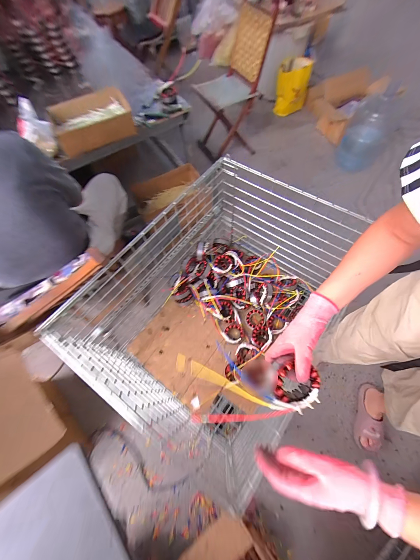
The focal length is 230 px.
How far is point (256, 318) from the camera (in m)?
0.989
